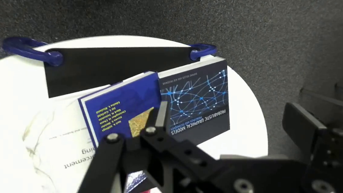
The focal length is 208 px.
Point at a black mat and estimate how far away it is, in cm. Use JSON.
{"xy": [118, 64], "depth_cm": 48.6}
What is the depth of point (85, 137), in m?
0.459
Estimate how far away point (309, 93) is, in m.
2.150
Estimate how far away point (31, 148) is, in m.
0.414
